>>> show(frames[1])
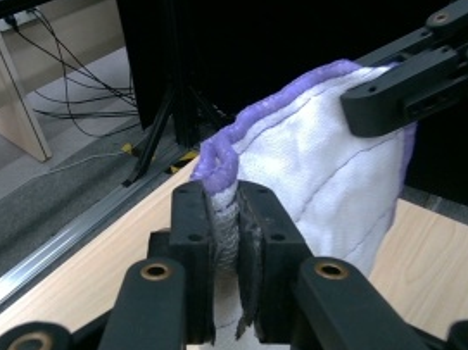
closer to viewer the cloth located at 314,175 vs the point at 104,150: The cloth located at 314,175
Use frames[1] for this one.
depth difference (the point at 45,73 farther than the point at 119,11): 23 centimeters
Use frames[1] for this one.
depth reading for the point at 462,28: 16 centimeters
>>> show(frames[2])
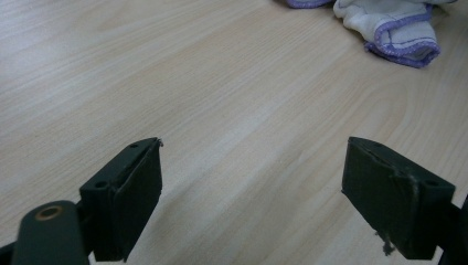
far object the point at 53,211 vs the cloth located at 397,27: The cloth located at 397,27
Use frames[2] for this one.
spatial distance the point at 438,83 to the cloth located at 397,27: 5 centimeters
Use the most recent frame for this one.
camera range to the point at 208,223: 11 centimeters
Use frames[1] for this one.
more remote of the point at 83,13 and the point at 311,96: The point at 83,13
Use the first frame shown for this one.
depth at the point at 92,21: 153 centimeters
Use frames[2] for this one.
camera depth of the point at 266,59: 17 centimeters
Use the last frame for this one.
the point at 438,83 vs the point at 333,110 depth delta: 3 centimeters
